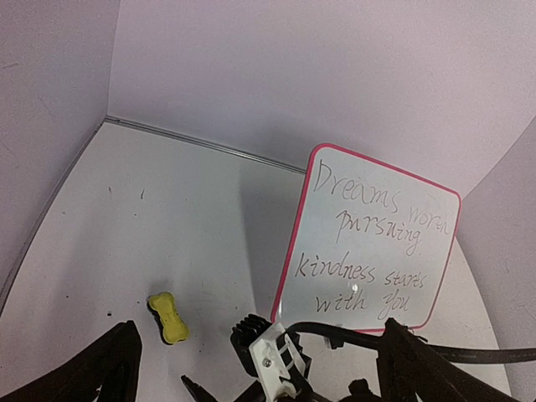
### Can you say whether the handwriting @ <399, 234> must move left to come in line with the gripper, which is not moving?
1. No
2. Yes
2. Yes

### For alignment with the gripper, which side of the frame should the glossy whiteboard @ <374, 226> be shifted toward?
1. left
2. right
1. left

